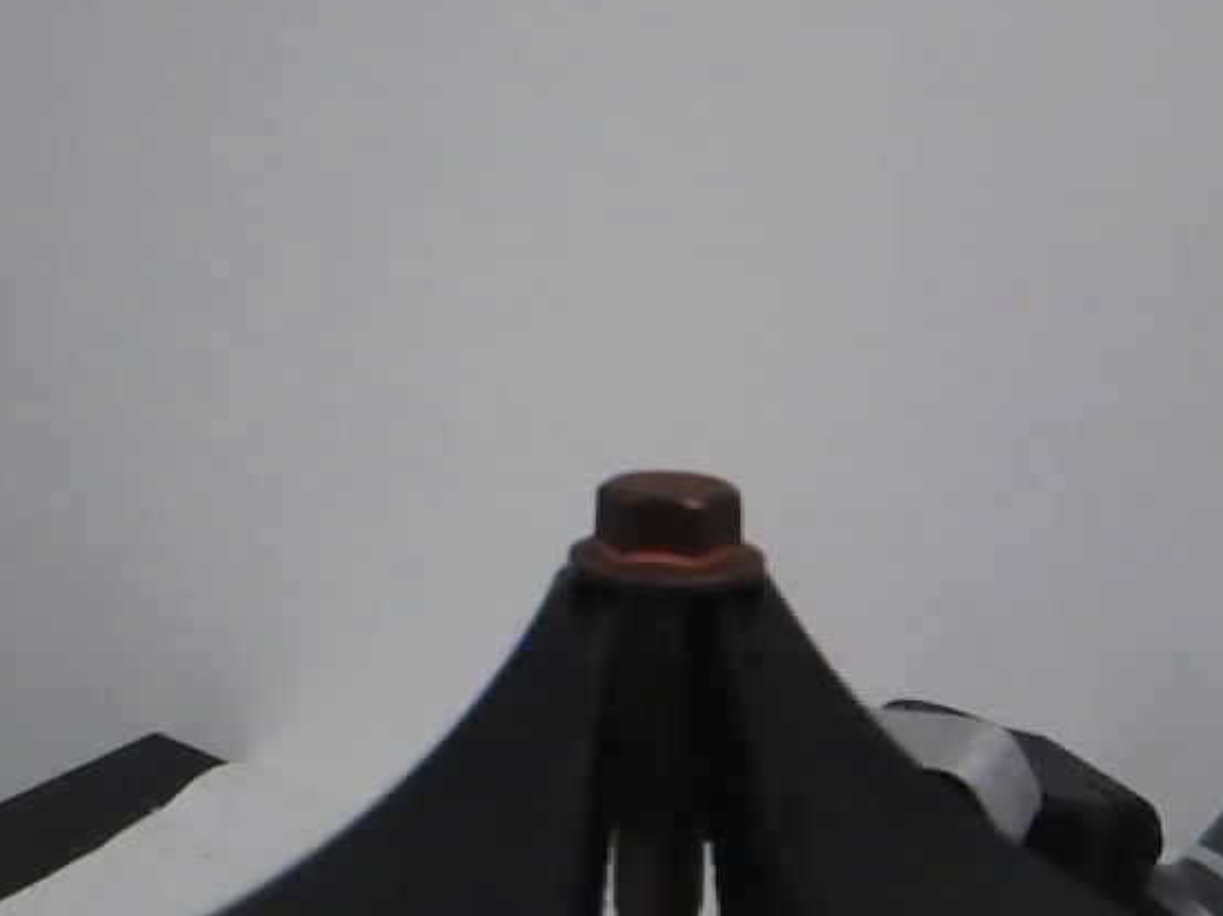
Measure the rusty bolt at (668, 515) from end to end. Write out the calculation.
Physical size ~ 1.5 cm
Edges: (597, 515), (741, 515)
Size in pixels = 741 - 597 = 144 px
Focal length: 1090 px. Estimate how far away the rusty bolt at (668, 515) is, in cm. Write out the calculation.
Distance from the camera = focal length * physical size / size in pixels = 1090 * 1.5 / 144 = 11.4 cm
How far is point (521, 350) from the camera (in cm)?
73.1
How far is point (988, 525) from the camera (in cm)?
66.7
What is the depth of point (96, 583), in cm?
83.7
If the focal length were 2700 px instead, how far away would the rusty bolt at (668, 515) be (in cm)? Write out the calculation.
Distance from the camera = focal length * physical size / size in pixels = 2700 * 1.5 / 144 = 28.1 cm
